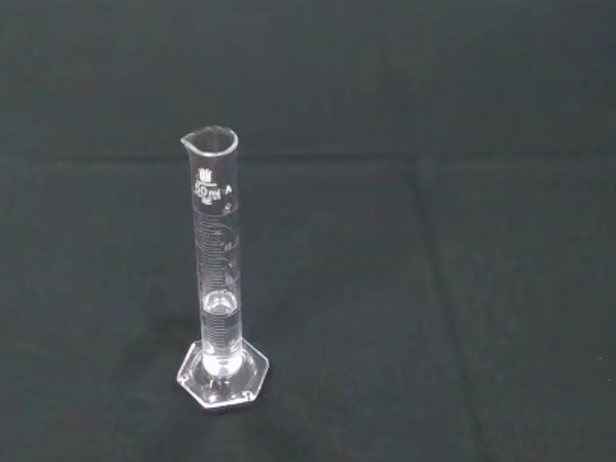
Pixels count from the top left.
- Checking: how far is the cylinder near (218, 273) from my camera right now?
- About 546 millimetres.
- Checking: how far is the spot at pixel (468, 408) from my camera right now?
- About 616 millimetres.
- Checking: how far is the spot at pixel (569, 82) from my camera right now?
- About 909 millimetres.
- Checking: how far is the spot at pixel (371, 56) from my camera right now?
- About 933 millimetres.
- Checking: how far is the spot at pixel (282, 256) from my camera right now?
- About 713 millimetres.
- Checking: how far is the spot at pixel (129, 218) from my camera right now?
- About 739 millimetres.
